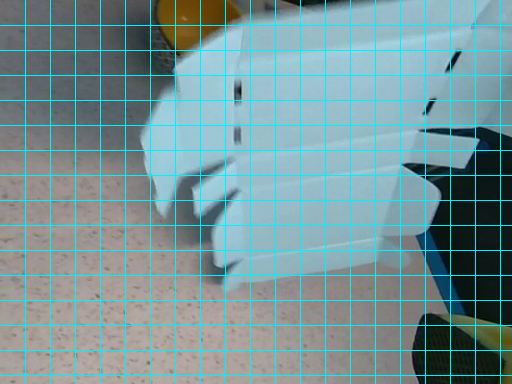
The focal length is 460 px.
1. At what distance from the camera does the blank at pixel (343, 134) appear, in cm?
34.6
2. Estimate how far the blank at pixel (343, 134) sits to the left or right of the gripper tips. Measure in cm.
11.1 right
